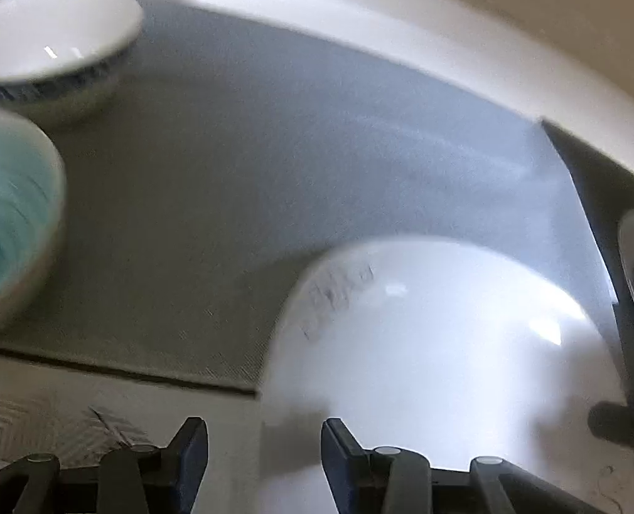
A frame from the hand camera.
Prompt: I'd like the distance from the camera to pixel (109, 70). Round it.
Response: Approx. 10 inches

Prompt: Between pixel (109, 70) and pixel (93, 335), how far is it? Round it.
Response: Approx. 6 inches

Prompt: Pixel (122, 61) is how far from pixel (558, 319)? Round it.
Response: Approx. 12 inches

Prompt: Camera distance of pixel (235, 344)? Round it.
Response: Approx. 9 inches

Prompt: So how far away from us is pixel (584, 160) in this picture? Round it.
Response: Approx. 18 inches

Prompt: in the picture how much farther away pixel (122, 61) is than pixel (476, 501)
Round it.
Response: Approx. 7 inches

